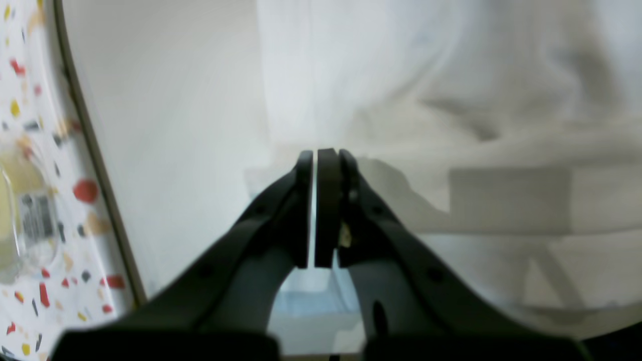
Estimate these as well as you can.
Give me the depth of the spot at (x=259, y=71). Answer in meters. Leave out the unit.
0.144
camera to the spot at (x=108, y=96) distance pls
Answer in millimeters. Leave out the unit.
167
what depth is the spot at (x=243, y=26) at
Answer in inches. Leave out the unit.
5.6
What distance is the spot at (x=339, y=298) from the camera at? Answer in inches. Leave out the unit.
6.2
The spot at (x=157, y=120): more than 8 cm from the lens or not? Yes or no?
Yes.
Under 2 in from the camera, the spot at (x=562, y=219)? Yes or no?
No.
